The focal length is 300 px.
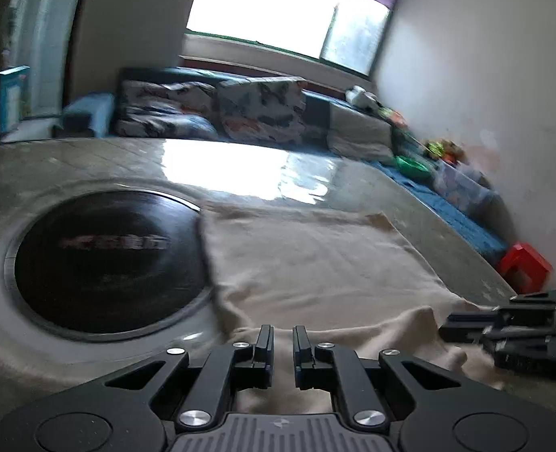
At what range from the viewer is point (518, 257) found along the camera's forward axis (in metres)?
1.327

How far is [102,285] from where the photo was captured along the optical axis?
226 millimetres

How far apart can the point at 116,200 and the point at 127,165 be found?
0.369ft

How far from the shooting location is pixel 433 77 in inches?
90.23

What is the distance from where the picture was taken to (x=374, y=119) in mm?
2324

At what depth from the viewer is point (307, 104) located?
2159mm

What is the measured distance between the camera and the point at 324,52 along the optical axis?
2771mm

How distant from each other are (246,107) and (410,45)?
1.998 meters

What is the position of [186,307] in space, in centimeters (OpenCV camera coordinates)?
(-7.6, 6.6, 23.3)

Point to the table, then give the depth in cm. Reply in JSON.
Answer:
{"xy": [79, 165], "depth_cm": 39.5}

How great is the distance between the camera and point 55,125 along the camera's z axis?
100.3 centimetres

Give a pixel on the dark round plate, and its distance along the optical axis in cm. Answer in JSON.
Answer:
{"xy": [107, 258], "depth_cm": 25.6}

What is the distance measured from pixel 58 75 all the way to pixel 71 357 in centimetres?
373.6

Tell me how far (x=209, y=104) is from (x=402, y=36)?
2.294 metres

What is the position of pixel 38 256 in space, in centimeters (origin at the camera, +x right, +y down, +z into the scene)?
(-23.9, 2.2, 22.6)

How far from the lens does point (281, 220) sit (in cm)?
38.7

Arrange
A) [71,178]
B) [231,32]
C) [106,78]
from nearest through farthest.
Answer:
1. [71,178]
2. [106,78]
3. [231,32]

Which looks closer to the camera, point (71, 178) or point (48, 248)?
point (48, 248)

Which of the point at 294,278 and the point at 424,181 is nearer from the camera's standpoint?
the point at 294,278
